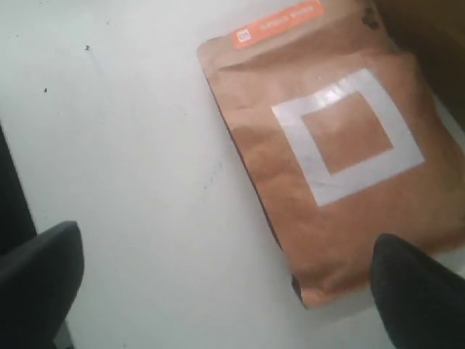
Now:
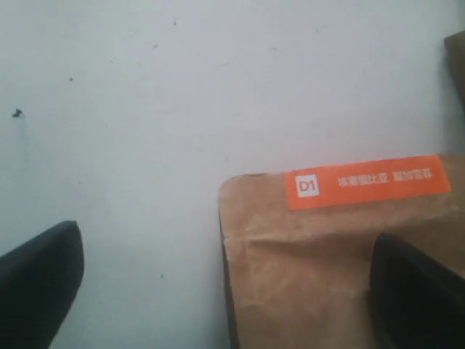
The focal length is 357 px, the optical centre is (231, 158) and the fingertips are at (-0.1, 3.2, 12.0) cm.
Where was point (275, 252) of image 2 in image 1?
[232, 71]
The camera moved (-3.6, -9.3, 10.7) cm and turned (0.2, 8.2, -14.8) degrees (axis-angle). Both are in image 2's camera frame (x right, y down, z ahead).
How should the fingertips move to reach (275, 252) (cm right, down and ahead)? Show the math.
In image 1: (232, 71)
Lens distortion: small
Corrected for the turn = (232, 71) rotated by (-0.2, -8.2, 14.8) degrees = (203, 68)
Disparity in y = 68 − 252 = -184 px
Pixels from centre = 68 − 158 = -90 px
Depth = (focal length × move down − pixels from centre × move ahead) ÷ disparity = (357 × (-9.3) − (-90) × 10.7) ÷ (-184) = (-3320.1 − (-963)) ÷ (-184) = -2357.1 ÷ (-184) = 12.8 cm
Right of the camera = (x − centre x) × depth ÷ focal length = (275 − 231) × 12.8 ÷ 357 = 1.6 cm
Down from the camera = (y − centre y) × depth ÷ focal length = (252 − 158) × 12.8 ÷ 357 = 3.4 cm
Offset = (right, down, depth) − fingertips = (1.6, 3.4, 12.8) − (-0.1, 3.2, 12.0) = (1.7, 0.2, 0.8) cm
If I closed now, would that point be between the fingertips? maybe
